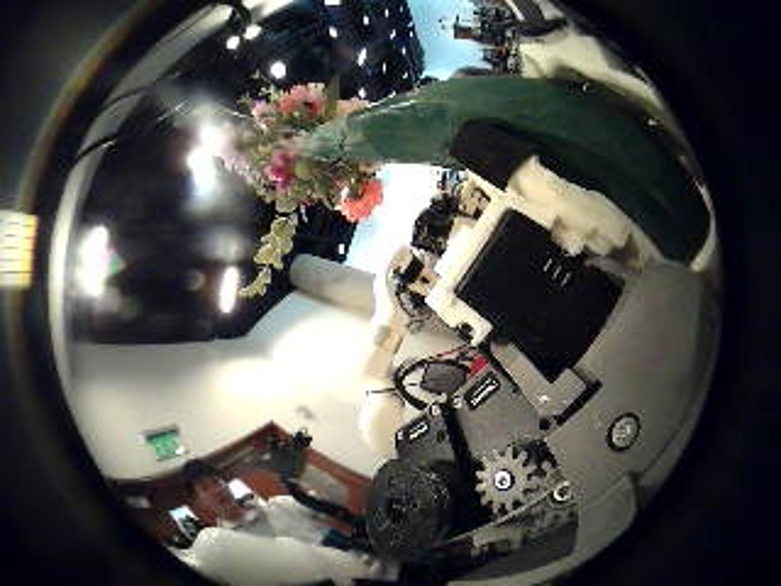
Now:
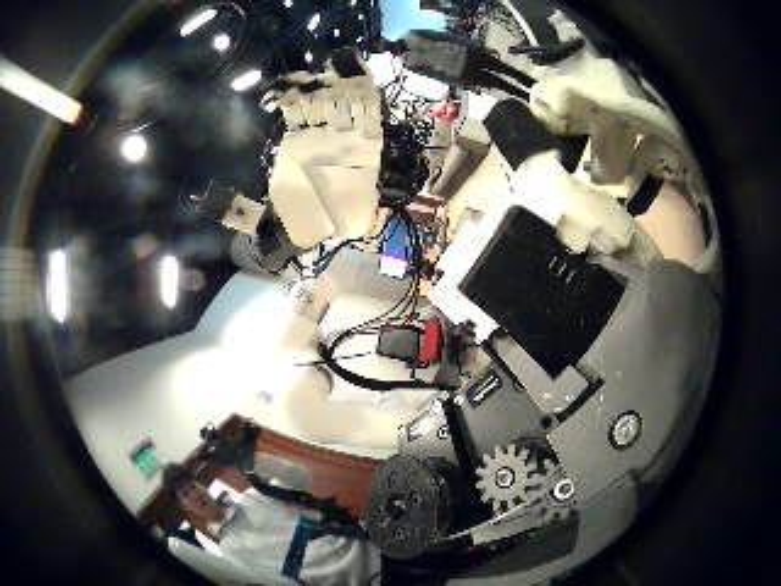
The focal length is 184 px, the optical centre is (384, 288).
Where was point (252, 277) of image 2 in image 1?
[309, 298]
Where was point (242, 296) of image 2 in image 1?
[298, 314]
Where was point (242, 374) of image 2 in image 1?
[288, 387]
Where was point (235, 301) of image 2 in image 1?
[290, 318]
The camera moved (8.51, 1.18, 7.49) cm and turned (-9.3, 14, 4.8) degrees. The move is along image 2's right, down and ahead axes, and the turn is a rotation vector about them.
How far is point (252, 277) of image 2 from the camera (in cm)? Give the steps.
Match in image 1: (309, 298)
Lens distortion: too large to triangulate
Estimated depth ≈ 233.5 cm
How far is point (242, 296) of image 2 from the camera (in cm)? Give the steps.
Match in image 1: (298, 314)
Lens distortion: too large to triangulate
Estimated depth ≈ 203.3 cm
